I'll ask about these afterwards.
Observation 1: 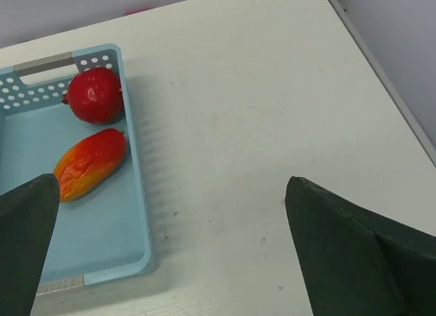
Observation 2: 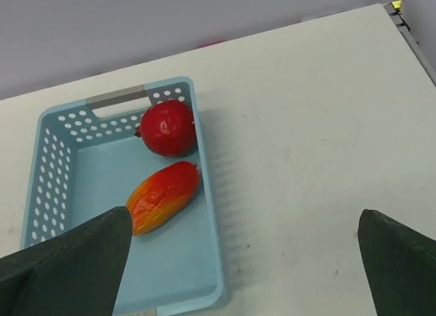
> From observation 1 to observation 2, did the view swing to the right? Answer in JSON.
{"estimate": "no"}
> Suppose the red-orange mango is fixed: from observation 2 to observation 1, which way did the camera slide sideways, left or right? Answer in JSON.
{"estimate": "right"}
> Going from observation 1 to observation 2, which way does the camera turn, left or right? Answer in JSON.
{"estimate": "left"}
